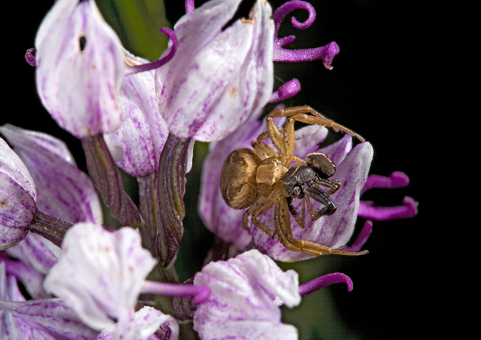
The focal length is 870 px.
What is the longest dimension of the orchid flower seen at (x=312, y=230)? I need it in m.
Around 0.021 m
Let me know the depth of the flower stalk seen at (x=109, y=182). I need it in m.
Around 0.078 m
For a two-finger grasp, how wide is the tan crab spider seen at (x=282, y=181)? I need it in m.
Around 0.014 m
